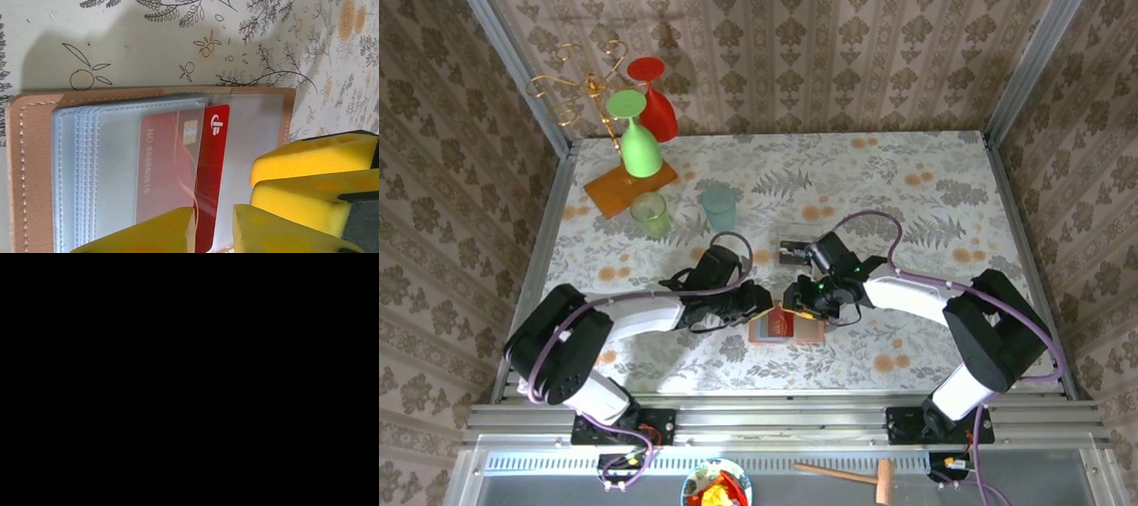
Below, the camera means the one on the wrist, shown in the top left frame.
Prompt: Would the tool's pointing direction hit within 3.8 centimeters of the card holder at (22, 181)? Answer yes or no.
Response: no

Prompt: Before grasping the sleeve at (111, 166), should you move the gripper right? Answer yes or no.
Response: no

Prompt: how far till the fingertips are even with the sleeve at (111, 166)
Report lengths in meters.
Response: 0.017 meters

